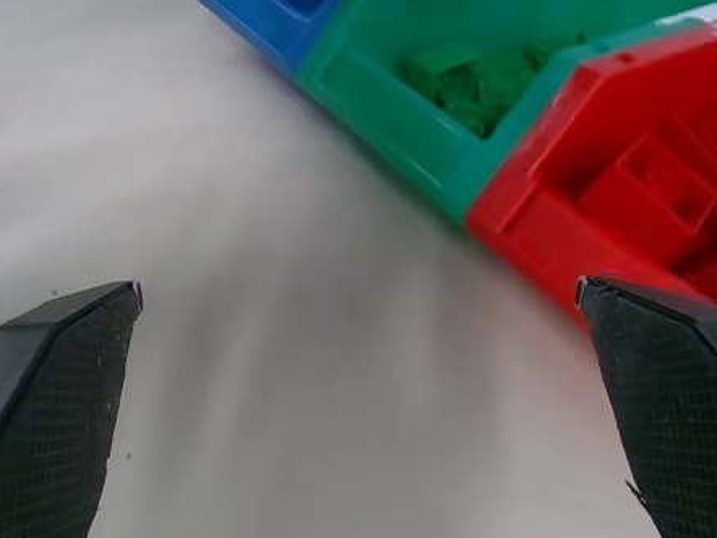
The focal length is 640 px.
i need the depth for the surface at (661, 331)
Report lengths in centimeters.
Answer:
Somewhere near 8.1 cm.
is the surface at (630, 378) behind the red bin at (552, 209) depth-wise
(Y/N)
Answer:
N
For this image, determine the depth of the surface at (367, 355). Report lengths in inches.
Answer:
I'd say 8.7 in.
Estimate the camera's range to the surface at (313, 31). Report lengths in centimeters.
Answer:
It's about 29.2 cm away.
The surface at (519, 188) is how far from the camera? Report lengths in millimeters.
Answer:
About 218 mm.
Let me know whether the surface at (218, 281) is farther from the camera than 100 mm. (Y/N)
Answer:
Y
